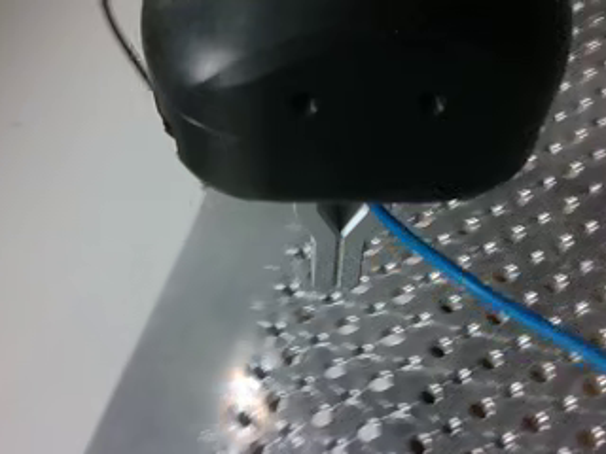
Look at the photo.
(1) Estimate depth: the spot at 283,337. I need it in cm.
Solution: Approx. 25.4cm.
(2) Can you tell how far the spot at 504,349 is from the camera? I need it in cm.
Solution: Approx. 23.8cm.
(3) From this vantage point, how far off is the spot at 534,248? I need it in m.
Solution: Approx. 0.258m.
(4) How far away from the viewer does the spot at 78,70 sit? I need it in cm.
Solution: Approx. 37.8cm.
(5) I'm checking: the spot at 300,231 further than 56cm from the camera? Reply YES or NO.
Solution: NO.
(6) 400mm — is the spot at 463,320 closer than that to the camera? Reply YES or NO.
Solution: YES.
